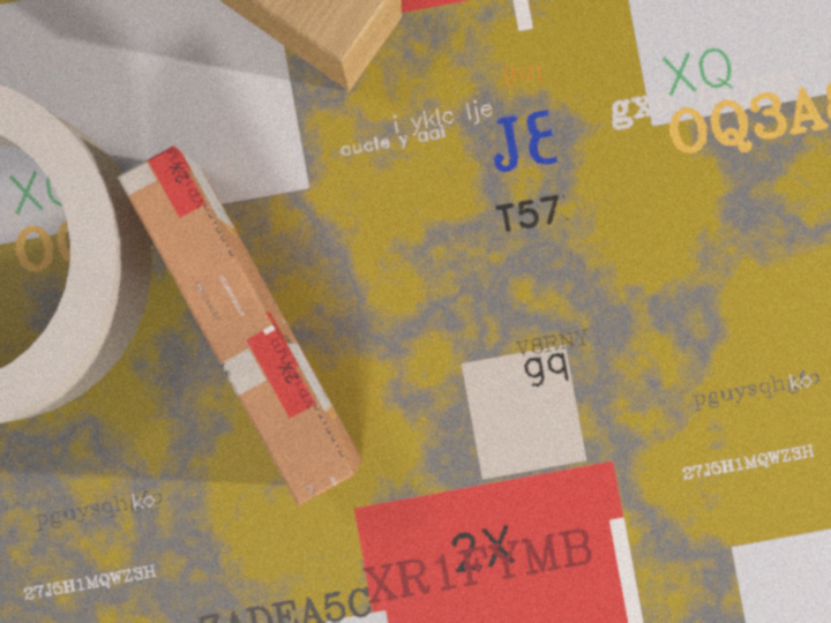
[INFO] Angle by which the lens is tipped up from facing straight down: 2°
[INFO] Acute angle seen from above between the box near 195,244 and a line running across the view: 61°
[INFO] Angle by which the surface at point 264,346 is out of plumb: 90°
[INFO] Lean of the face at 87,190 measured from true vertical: 90°
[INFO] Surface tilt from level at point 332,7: 0°
